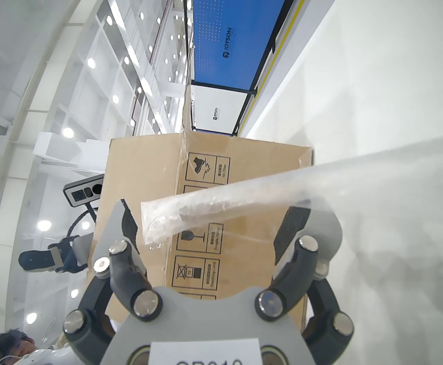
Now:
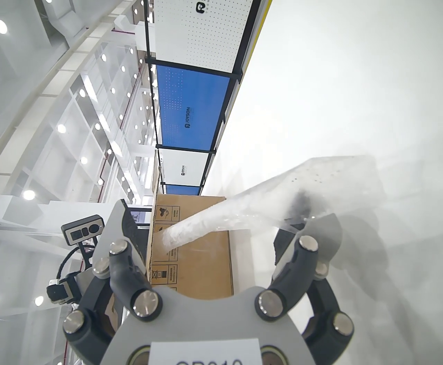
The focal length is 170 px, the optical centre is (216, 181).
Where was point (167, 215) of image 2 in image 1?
[205, 170]
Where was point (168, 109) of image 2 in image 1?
[203, 34]
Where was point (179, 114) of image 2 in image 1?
[216, 42]
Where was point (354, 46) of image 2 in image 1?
out of view
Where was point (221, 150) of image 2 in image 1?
[299, 68]
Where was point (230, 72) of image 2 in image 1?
out of view
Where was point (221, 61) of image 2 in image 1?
out of view
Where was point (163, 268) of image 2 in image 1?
[196, 263]
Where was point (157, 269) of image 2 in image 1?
[187, 264]
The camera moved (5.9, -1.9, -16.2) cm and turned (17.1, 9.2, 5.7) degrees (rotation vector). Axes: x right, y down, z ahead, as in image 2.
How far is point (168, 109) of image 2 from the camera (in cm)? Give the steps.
Match in image 1: (203, 34)
Lens distortion: too large to triangulate
Estimated depth ≈ 216.4 cm
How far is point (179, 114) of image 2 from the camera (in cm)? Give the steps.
Match in image 1: (216, 42)
Lens distortion: too large to triangulate
Estimated depth ≈ 224.8 cm
